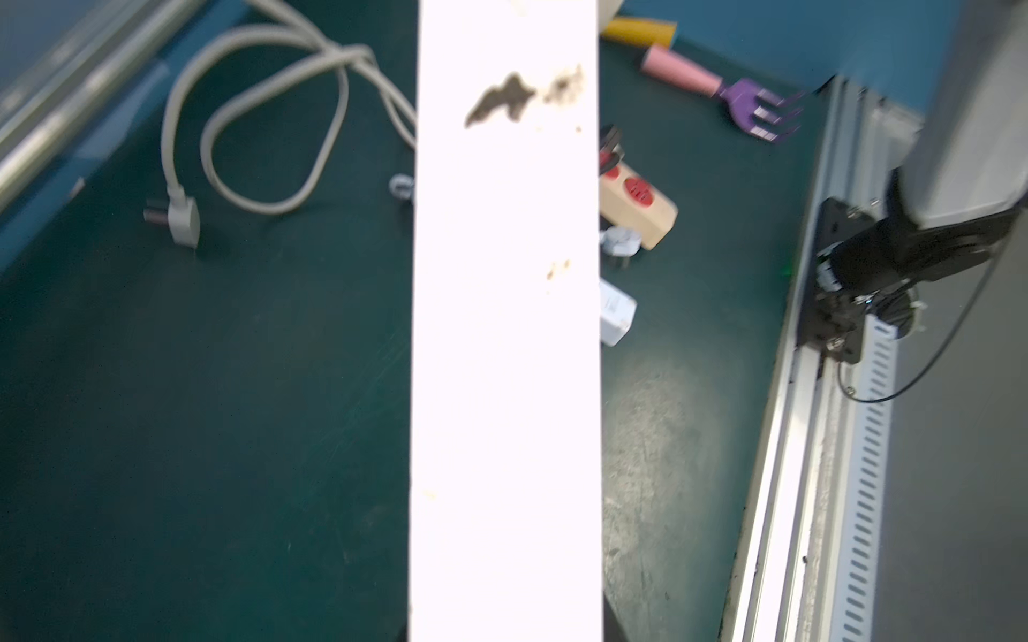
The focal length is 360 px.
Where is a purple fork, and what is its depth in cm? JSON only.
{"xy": [665, 65], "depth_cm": 45.9}
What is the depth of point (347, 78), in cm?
40.3
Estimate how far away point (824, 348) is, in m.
0.398
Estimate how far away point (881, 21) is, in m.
0.452
